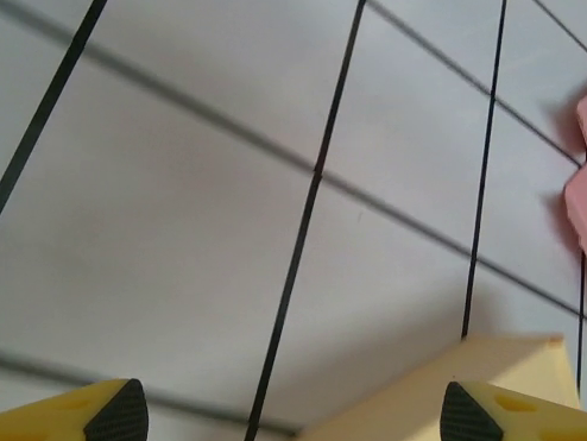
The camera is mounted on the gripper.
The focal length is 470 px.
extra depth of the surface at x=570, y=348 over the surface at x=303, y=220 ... 81 mm
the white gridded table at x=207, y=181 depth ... 170 mm
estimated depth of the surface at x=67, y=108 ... 149 mm
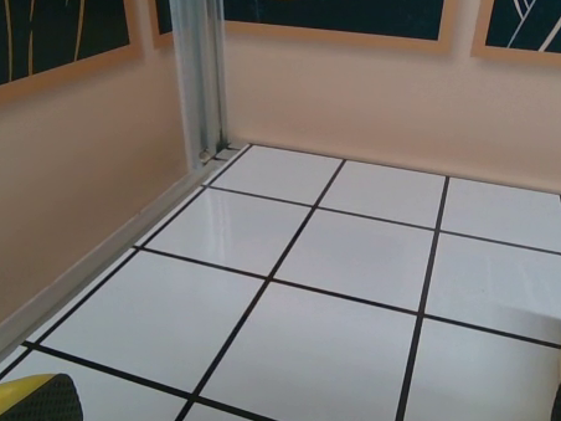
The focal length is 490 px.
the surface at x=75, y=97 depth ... 379 mm
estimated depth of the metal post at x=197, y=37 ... 493 mm
